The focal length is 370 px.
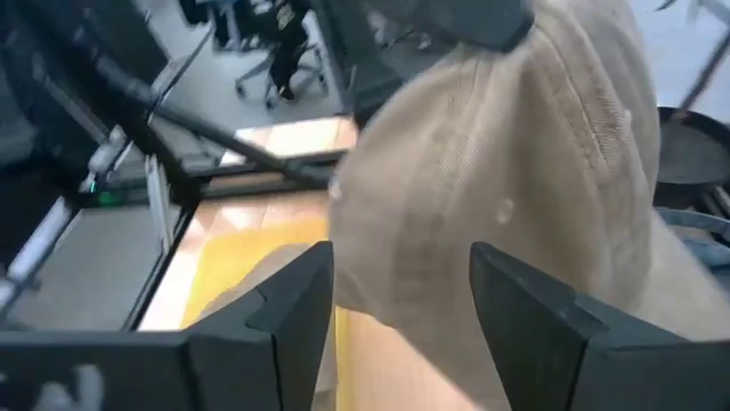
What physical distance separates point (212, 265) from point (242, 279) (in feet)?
0.25

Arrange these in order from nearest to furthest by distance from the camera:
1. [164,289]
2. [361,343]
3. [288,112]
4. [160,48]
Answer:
[361,343]
[164,289]
[288,112]
[160,48]

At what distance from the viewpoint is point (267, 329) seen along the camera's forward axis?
0.197 ft

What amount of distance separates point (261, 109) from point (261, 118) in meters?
0.11

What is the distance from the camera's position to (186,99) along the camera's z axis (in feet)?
9.45

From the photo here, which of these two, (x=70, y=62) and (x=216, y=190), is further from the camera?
(x=216, y=190)

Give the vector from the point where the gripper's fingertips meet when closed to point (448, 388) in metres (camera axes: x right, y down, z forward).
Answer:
(0.078, 0.174, 0.273)

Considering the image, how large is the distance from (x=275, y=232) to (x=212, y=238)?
0.11 metres

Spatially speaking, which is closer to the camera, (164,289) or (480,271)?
(480,271)

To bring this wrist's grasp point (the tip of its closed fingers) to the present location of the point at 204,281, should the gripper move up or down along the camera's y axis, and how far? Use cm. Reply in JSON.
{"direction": "down", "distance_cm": 9.6}

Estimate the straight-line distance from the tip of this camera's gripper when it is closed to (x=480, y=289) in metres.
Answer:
0.02

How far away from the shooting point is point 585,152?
0.12 meters

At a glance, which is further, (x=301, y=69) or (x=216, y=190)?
(x=301, y=69)

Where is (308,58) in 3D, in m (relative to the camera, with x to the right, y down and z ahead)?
(-0.369, -0.969, 2.492)

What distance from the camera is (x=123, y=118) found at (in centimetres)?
52.7

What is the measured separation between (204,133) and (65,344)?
1.842 feet

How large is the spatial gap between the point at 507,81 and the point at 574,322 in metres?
0.08

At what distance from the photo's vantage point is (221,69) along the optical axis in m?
3.08

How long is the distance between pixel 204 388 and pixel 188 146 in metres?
0.68

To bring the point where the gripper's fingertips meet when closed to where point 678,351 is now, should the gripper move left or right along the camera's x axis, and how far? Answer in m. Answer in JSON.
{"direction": "right", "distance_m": 0.026}

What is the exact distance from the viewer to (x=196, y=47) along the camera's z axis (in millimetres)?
3371

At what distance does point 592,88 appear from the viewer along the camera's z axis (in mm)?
112

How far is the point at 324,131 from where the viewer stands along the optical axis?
0.72 m

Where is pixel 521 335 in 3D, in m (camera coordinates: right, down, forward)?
(0.033, 0.028, 0.077)

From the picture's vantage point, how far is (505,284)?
82 mm

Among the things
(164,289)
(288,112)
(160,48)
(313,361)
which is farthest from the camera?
(160,48)

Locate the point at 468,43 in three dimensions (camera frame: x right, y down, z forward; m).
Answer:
(0.039, -0.058, 0.135)
